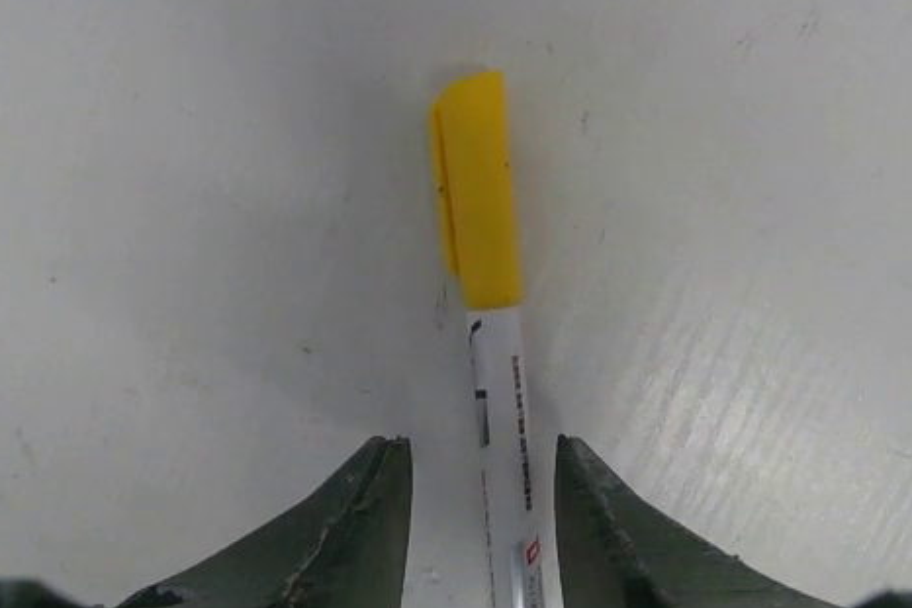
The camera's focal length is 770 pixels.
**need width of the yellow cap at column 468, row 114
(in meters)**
0.014

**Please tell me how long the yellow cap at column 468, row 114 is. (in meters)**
0.042

